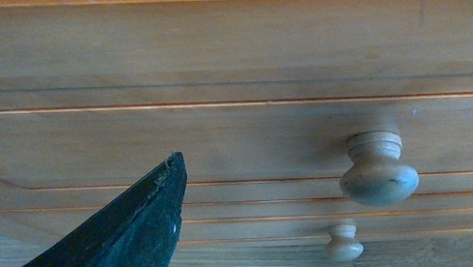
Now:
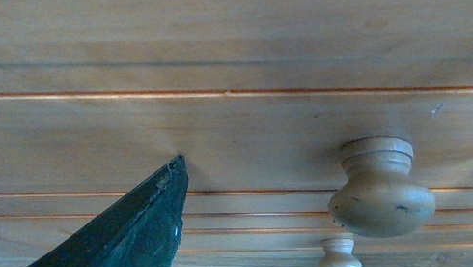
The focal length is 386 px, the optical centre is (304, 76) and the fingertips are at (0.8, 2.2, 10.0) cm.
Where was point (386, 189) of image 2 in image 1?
[382, 167]
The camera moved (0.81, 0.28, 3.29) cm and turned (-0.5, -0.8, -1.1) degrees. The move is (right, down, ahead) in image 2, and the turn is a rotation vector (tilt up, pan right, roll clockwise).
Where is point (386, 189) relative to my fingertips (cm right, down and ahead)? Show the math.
Match in image 1: (382, 167)
Lens distortion: small
Without the rotation = (382, 167) rotated by (0.5, 0.8, 1.1) degrees = (386, 165)
Disparity in y = 165 - 189 = -24 px
Pixels from centre = 165 - 76 = 89 px
Depth = (focal length * move down - pixels from centre * move ahead) / disparity = (386 * 0.28 - 89 * 3.29) / (-24) = (108.08 - 292.81) / (-24) = -184.73 / (-24) = 7.7 cm
Right of the camera = (x - centre x) * depth / focal length = (386 - 304) * 7.7 / 386 = 1.6 cm
Down from the camera = (y - centre y) * depth / focal length = (189 - 76) * 7.7 / 386 = 2.3 cm
Offset = (right, down, depth) - fingertips = (1.6, 2.3, 7.7) - (0.8, 2.2, 10.0) = (0.8, 0.1, -2.3) cm
Between the fingers? maybe
